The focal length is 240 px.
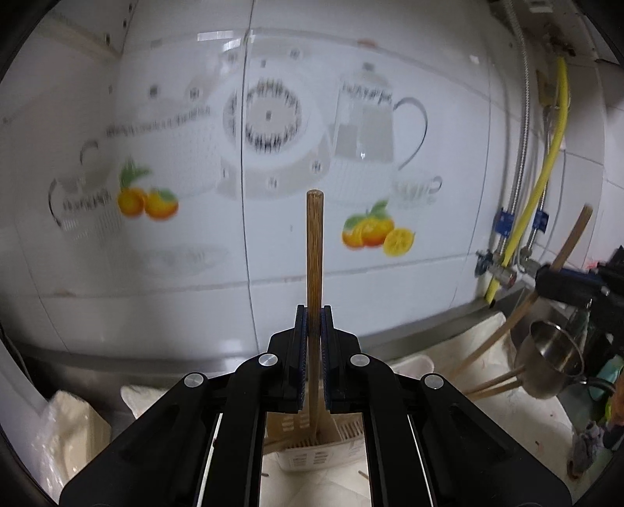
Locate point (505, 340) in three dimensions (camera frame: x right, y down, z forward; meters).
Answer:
(0.454, 0.209, 0.406)

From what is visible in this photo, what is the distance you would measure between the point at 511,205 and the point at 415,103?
0.227 meters

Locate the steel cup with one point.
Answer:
(550, 365)

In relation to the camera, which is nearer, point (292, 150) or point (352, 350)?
point (352, 350)

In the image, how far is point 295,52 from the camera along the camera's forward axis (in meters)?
0.157

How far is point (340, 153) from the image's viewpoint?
0.695 feet

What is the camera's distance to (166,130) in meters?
0.157

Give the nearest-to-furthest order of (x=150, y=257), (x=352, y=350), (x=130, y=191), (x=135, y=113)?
(x=352, y=350), (x=135, y=113), (x=130, y=191), (x=150, y=257)

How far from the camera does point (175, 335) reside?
0.242 metres

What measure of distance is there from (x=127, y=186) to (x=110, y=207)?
0.030 m

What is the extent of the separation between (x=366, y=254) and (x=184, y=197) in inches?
7.85

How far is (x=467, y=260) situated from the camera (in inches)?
13.29

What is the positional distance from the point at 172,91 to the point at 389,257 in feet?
0.953

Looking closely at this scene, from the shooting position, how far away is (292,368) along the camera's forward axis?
7.7 cm

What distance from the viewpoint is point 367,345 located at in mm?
312

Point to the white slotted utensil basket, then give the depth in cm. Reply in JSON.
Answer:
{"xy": [312, 458], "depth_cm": 18.1}

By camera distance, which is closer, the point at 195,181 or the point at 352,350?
the point at 352,350

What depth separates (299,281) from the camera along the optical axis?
0.848ft

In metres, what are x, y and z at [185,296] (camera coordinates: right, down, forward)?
(-0.136, 0.047, 0.226)
